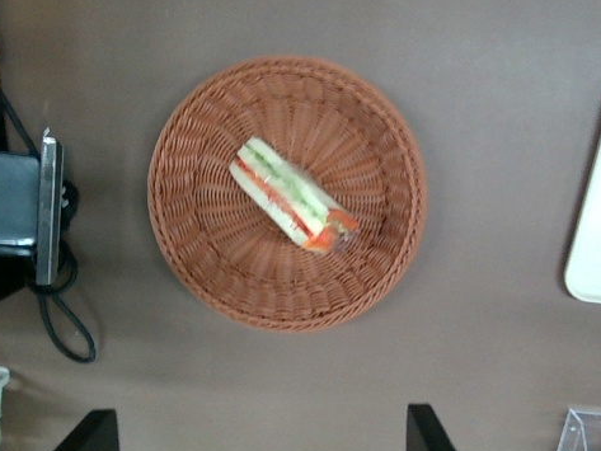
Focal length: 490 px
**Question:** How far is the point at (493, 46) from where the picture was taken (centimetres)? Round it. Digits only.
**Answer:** 52

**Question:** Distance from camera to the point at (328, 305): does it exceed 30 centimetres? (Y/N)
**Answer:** Y

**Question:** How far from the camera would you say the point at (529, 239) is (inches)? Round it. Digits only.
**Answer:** 22

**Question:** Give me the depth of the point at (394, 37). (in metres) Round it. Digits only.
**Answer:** 0.53

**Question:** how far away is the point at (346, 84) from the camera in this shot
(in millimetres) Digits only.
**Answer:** 491

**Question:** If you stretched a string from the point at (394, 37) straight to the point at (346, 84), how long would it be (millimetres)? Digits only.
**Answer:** 91

